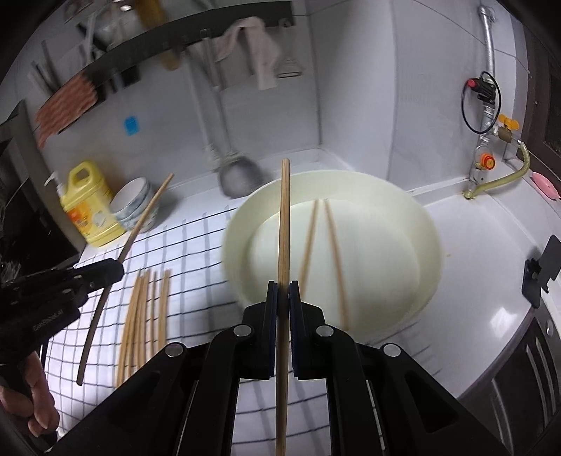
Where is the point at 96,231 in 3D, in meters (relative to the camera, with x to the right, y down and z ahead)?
(-0.470, -0.019, 0.398)

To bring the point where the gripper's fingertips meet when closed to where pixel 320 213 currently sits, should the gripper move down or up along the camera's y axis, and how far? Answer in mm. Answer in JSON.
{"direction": "up", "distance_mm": 81}

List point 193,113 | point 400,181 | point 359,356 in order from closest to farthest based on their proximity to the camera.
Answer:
point 359,356
point 400,181
point 193,113

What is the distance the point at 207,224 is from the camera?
15.90 inches

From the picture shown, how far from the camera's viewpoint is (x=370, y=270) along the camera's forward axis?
0.899 ft

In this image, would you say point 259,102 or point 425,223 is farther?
point 259,102

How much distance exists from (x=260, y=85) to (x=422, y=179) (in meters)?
0.36

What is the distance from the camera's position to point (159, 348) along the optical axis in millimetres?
247

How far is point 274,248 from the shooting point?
0.32 metres

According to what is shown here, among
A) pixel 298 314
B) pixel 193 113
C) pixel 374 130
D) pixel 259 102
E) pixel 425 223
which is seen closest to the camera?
pixel 298 314

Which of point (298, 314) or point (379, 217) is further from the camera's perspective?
point (379, 217)

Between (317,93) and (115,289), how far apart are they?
630 millimetres

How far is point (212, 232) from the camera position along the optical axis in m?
0.40

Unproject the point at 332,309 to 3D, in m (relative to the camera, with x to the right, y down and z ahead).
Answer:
(0.061, 0.084, 0.245)

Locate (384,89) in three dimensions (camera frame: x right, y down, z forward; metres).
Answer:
(0.154, -0.224, 0.237)

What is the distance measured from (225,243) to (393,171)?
0.953 feet

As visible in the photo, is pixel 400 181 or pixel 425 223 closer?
pixel 425 223

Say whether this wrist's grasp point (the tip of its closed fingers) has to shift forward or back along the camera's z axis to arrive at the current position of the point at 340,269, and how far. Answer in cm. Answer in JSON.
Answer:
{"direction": "forward", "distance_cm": 15.3}

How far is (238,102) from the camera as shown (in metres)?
0.40

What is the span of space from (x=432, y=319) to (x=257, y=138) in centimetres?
50.9

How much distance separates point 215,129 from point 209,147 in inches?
1.70

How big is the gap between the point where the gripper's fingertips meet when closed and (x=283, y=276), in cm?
1.4

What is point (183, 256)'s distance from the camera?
14.44 inches

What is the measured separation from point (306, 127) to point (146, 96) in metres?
0.40

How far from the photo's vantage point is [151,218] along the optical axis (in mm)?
427

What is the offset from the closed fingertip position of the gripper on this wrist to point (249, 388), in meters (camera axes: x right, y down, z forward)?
(-0.038, 0.138, 0.077)

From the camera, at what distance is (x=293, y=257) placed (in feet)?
1.01
